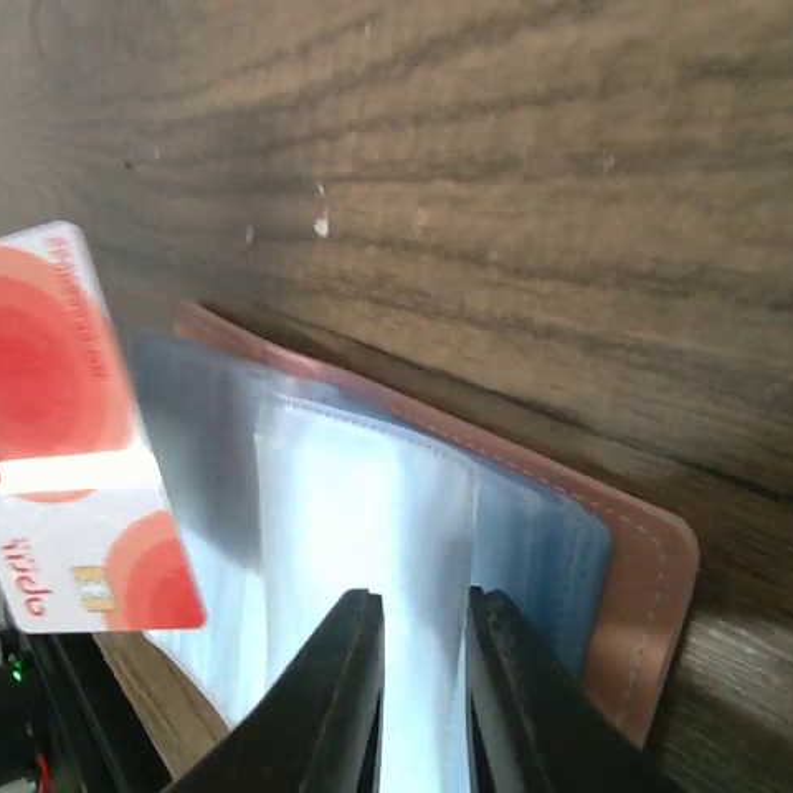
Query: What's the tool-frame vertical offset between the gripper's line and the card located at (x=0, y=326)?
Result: 1.2 inches up
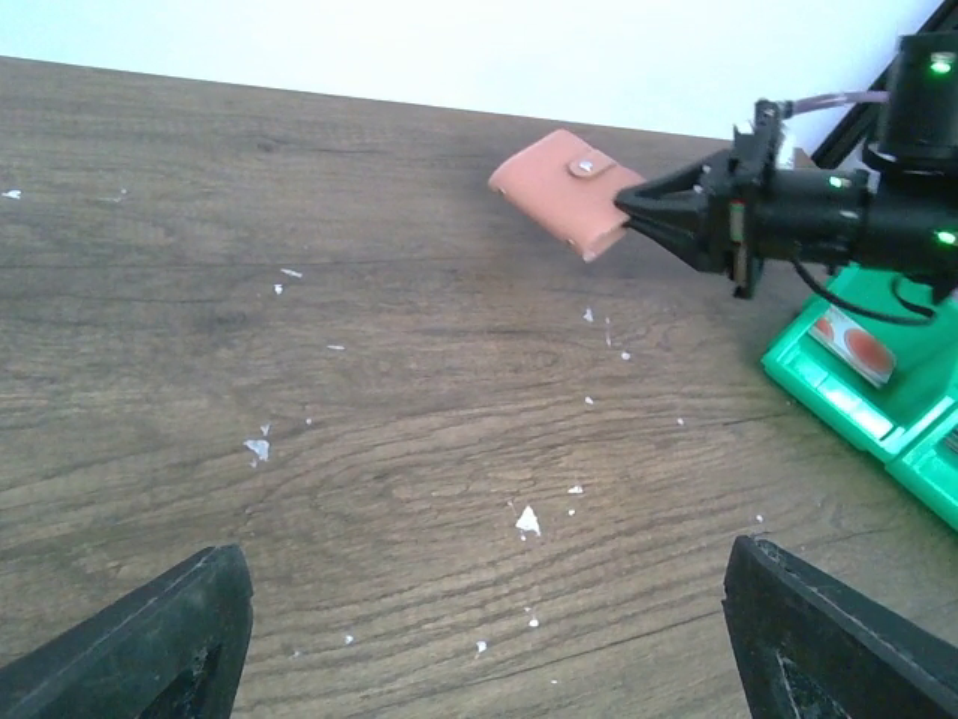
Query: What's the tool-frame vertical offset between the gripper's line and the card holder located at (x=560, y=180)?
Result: 0.4 inches up
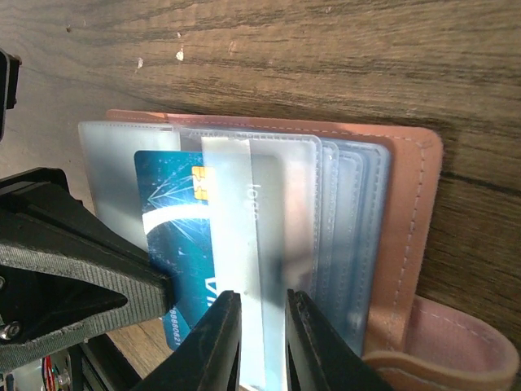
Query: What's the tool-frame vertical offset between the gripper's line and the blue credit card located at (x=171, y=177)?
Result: 1.3 inches up
